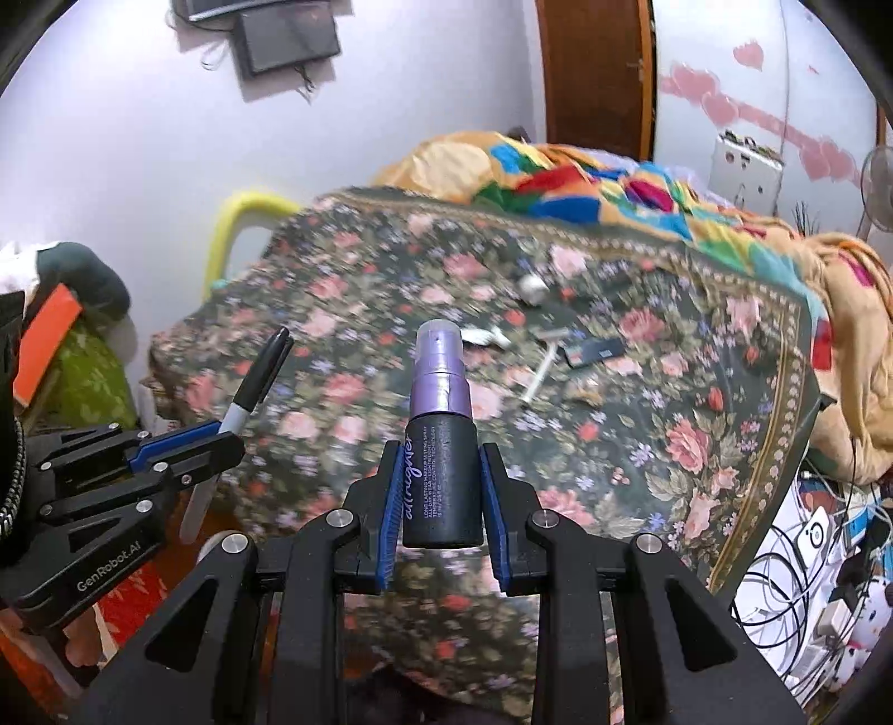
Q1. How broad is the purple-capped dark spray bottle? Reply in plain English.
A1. The purple-capped dark spray bottle is approximately 2.3 cm in width.

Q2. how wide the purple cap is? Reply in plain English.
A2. A grasp on the purple cap requires a jaw opening of about 1.9 cm.

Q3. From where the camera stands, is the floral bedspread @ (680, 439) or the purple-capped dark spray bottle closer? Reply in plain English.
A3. Between the floral bedspread @ (680, 439) and the purple-capped dark spray bottle, the one more in the foreground is the purple-capped dark spray bottle.

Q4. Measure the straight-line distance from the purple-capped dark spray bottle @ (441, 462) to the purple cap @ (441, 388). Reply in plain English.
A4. Going straight from the purple-capped dark spray bottle @ (441, 462) to the purple cap @ (441, 388) covers 2.6 cm.

